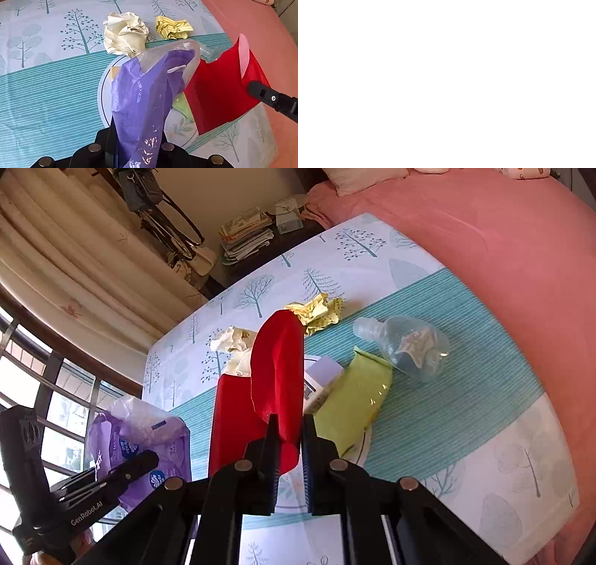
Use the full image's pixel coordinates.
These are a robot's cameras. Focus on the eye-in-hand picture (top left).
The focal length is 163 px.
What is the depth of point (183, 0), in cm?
43.5
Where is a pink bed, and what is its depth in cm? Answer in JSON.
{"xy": [253, 22], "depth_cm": 79.2}
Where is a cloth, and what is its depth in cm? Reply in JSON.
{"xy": [29, 96], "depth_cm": 22.8}
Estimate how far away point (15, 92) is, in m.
0.224
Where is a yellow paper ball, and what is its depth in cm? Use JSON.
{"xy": [172, 27], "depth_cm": 30.8}
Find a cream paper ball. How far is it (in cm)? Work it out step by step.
Location: (124, 35)
Endpoints: (125, 12), (126, 55)
Apparent size = √((126 − 125)² + (55 − 12)²) = 43 px
Actual size ≈ 7.3 cm
Distance = focal length × actual size ÷ apparent size = 163 × 7.3 ÷ 43 = 27.7 cm
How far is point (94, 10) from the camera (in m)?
0.338
